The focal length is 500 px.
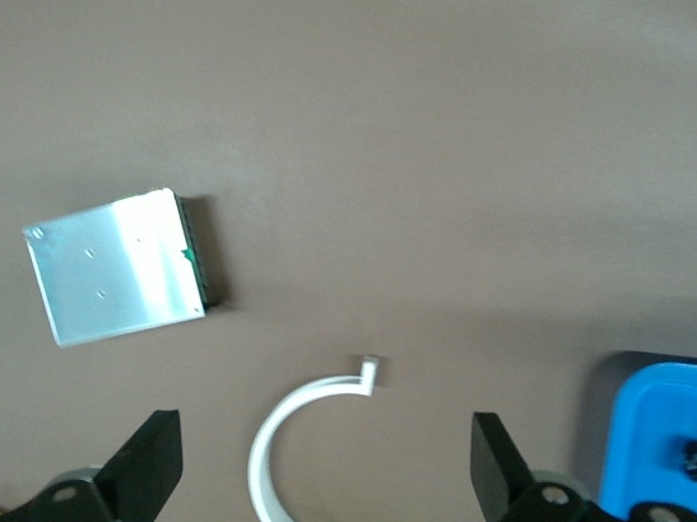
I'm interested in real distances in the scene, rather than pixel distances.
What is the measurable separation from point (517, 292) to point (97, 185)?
1.171ft

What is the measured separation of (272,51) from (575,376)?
348 millimetres

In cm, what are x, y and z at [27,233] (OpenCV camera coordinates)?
(-25.1, -2.2, 38.8)

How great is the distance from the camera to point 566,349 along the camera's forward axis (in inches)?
14.96

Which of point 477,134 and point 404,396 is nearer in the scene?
point 477,134

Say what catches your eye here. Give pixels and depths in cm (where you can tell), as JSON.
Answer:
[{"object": "metal plate", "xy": [115, 266], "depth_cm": 38.2}, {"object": "C-shaped ring", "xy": [259, 460]}]

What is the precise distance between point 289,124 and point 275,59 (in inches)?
2.03

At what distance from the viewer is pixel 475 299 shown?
38.5 centimetres

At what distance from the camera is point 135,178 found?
1.355 ft

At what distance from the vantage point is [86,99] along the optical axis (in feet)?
1.35

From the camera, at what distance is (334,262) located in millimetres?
398

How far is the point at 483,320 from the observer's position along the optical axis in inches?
15.21

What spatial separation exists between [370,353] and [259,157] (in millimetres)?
182

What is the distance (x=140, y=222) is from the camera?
14.77 inches

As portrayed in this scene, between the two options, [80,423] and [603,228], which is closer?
[603,228]

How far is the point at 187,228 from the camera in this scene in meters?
0.39

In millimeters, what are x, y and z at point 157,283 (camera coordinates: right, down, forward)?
(-146, 17, 379)

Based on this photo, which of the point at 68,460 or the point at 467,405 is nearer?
the point at 467,405
